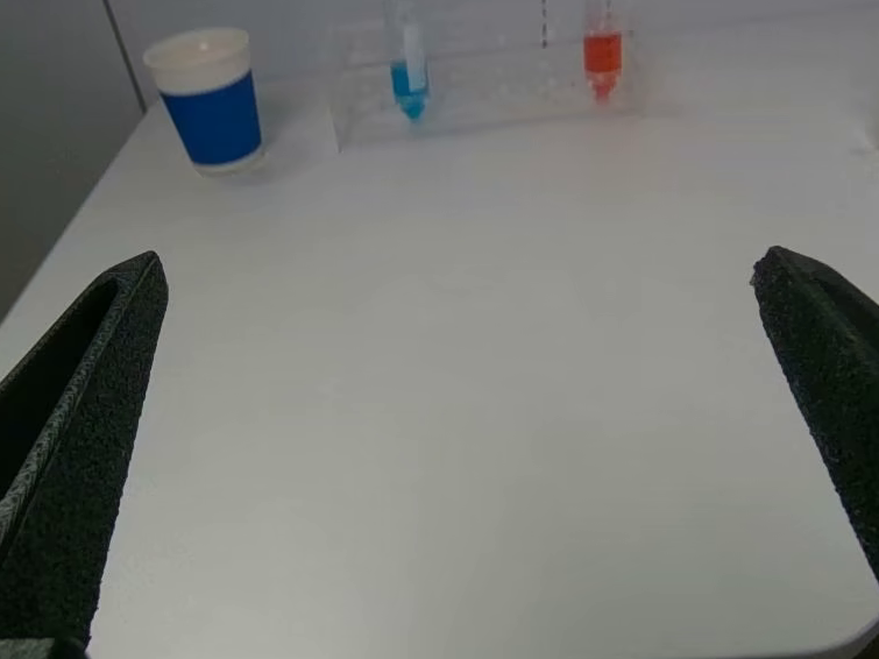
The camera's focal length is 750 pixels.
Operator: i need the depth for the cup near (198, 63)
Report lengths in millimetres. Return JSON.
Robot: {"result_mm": 531}
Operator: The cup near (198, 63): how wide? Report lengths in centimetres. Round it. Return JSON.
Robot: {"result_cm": 6}
